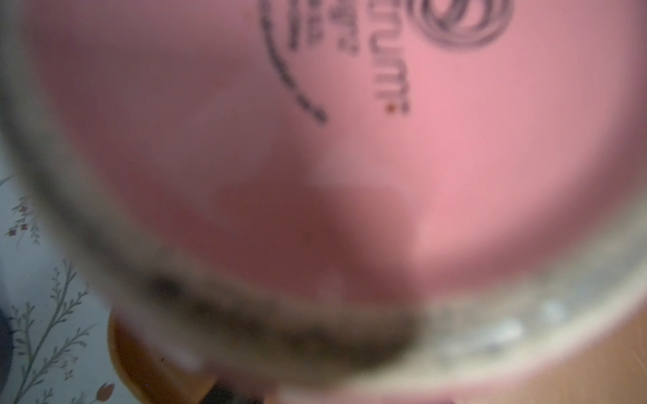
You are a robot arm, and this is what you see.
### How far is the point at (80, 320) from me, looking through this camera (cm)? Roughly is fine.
13 cm or so.

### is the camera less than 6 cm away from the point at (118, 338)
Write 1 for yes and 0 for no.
0

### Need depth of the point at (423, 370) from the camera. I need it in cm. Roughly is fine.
The camera is 7 cm from the point at (423, 370).

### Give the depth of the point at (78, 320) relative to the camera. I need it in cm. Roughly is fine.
Roughly 13 cm.

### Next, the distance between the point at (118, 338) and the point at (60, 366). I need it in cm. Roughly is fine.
Close to 4 cm.

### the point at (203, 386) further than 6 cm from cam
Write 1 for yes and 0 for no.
1

